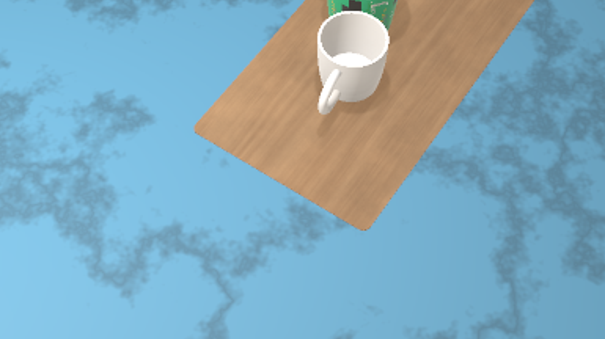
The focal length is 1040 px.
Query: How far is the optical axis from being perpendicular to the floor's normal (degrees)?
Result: 59 degrees.
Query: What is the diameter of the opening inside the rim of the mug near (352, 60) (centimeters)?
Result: 7.3 cm.
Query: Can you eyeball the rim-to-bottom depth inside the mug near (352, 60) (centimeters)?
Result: 6.7 cm.
